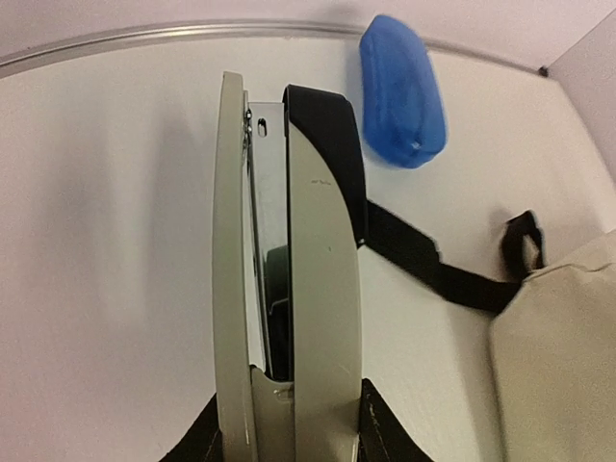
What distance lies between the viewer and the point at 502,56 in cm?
45.1

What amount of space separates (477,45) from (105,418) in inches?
23.60

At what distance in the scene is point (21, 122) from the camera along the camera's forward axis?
0.494ft

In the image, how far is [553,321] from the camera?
15.2cm

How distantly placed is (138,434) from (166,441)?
1.4 cm

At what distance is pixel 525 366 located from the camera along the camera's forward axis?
0.529 feet

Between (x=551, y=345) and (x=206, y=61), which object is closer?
(x=551, y=345)

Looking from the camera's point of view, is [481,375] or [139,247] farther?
[481,375]

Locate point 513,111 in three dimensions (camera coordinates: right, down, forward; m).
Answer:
(0.275, -0.146, 0.343)

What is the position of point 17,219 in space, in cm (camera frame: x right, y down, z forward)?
(-15.5, -0.3, 13.4)

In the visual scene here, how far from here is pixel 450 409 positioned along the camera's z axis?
0.573ft

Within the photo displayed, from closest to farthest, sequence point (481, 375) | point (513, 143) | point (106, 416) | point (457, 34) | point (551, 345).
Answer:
1. point (106, 416)
2. point (551, 345)
3. point (481, 375)
4. point (513, 143)
5. point (457, 34)

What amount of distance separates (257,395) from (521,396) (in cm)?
19.0

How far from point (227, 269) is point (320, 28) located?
11.81 inches

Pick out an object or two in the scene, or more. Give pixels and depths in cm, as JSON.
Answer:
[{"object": "pale stapler", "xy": [322, 290], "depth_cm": 7.9}]

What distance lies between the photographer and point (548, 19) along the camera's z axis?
0.366 meters

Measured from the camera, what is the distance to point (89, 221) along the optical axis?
14.9 centimetres

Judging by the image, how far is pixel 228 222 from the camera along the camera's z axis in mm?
83
